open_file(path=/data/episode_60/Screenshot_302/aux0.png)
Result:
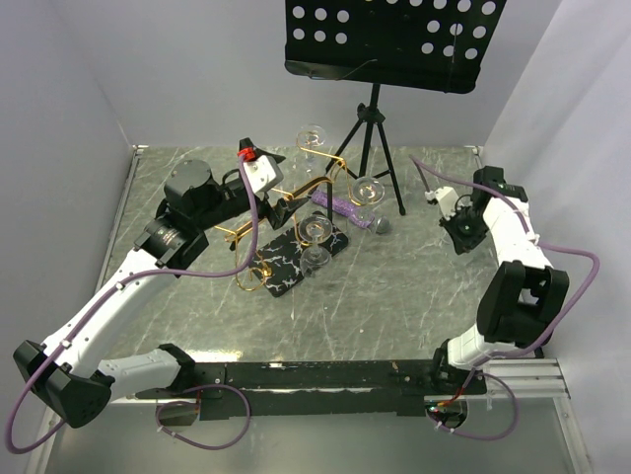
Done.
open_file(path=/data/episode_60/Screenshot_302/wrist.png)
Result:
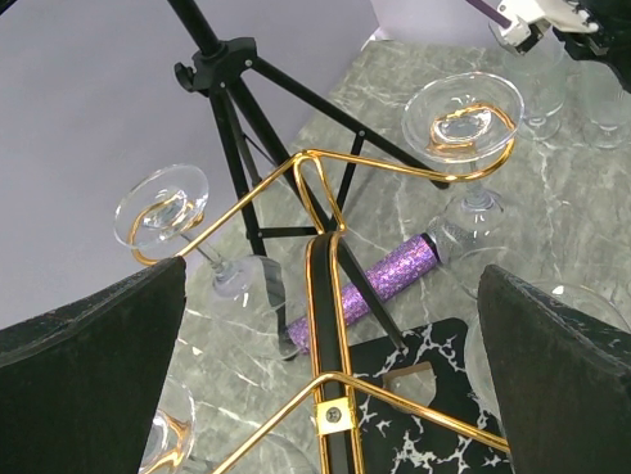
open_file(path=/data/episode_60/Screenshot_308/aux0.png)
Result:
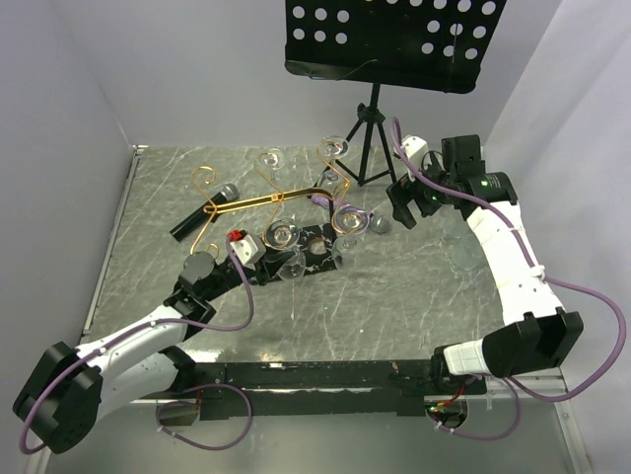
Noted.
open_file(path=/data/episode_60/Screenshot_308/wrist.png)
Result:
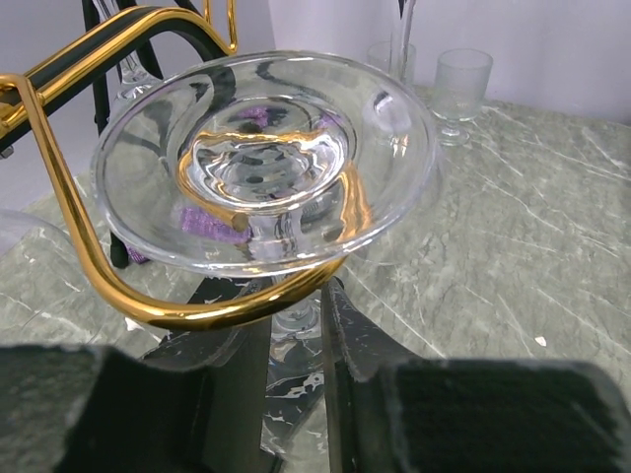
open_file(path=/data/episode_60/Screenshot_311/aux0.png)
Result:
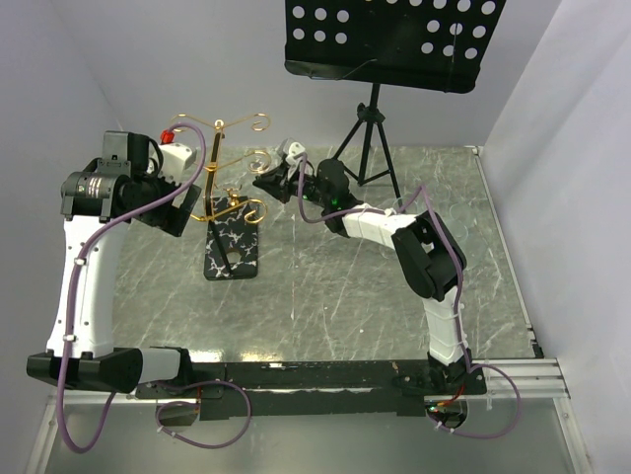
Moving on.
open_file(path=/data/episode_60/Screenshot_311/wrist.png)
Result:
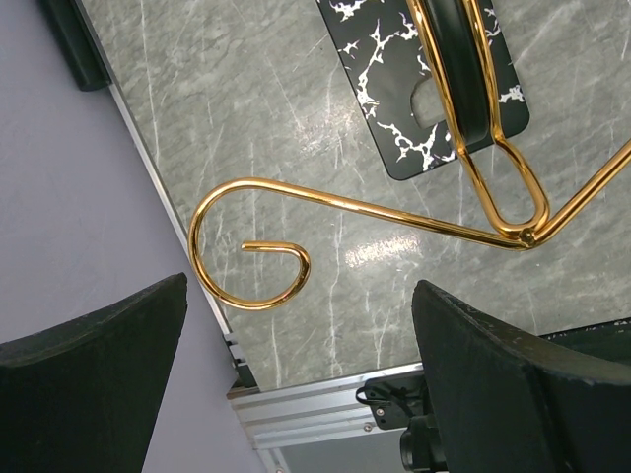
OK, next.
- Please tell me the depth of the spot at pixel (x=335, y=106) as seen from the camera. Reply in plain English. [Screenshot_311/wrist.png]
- Close to 41.1 cm.
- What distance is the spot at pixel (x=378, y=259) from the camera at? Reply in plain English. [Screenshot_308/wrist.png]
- Depth: 41.8 cm.
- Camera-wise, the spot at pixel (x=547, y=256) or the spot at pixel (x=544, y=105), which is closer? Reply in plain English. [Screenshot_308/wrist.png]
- It looks like the spot at pixel (x=547, y=256) is nearer.
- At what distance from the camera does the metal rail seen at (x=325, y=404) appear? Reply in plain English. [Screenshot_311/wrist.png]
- The camera is 51.5 cm from the metal rail seen at (x=325, y=404).
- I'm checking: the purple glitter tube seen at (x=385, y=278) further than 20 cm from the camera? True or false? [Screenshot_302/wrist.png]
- true
